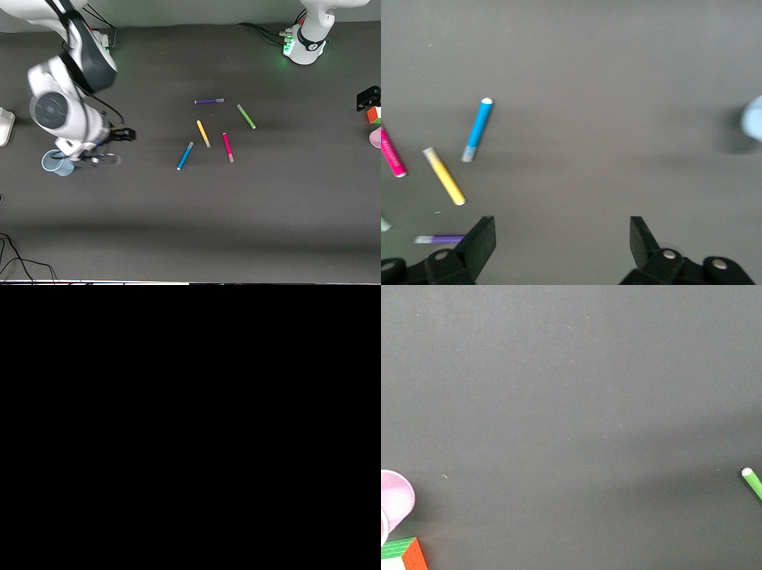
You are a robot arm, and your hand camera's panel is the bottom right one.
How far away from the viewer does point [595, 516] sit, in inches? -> 23.2 in
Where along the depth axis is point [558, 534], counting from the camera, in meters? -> 0.596 m
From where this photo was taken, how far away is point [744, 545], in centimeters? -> 59.5 cm
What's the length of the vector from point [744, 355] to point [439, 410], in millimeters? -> 427 mm
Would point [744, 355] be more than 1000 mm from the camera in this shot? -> no
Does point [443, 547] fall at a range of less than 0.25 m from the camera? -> no
